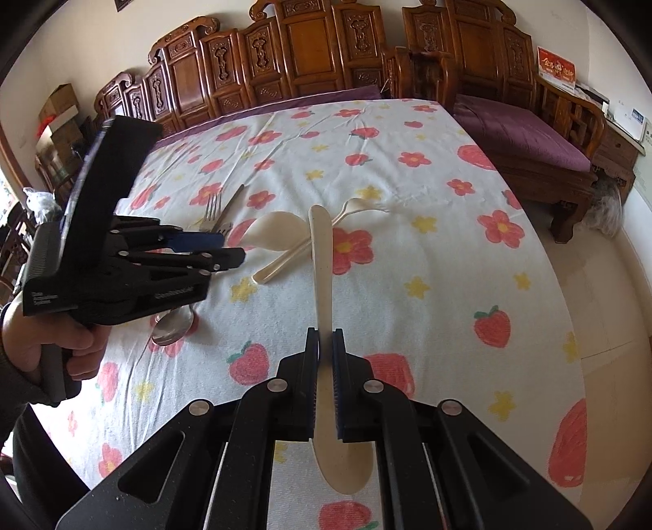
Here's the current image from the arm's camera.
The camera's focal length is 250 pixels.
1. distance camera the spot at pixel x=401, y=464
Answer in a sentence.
The estimated depth of the spot at pixel x=401, y=464 from the camera is 4.7 cm.
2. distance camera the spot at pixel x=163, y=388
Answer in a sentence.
The estimated depth of the spot at pixel x=163, y=388 from the camera is 17.2 cm.
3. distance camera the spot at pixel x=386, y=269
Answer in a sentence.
The estimated depth of the spot at pixel x=386, y=269 from the camera is 20.8 cm.
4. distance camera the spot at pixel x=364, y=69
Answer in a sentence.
The estimated depth of the spot at pixel x=364, y=69 from the camera is 85.3 cm.
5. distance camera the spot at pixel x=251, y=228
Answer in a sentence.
The estimated depth of the spot at pixel x=251, y=228 from the camera is 22.4 cm.
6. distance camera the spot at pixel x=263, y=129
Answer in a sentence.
The estimated depth of the spot at pixel x=263, y=129 from the camera is 46.2 cm.
